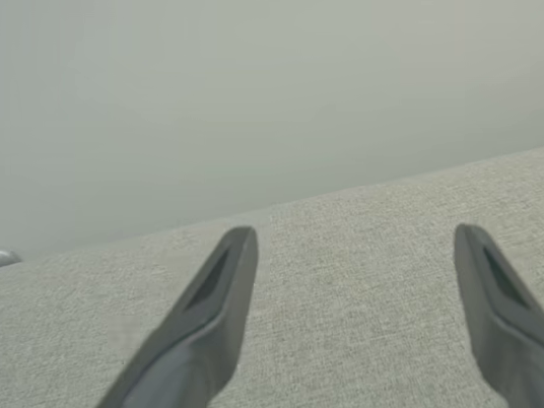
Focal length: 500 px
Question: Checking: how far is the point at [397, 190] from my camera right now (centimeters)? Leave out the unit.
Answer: 34.9

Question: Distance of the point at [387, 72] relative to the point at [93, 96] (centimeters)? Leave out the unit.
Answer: 32.3

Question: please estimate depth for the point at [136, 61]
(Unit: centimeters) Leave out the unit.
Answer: 53.9

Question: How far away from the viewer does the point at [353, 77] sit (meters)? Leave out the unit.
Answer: 0.555

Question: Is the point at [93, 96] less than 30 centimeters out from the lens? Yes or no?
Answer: No.

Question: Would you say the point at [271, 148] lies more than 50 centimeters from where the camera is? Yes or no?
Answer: Yes.

